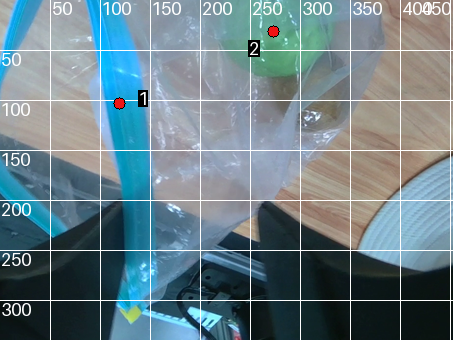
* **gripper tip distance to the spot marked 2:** 16.3 centimetres
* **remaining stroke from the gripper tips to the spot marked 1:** 0.5 centimetres
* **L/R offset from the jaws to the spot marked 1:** 2.5 centimetres left
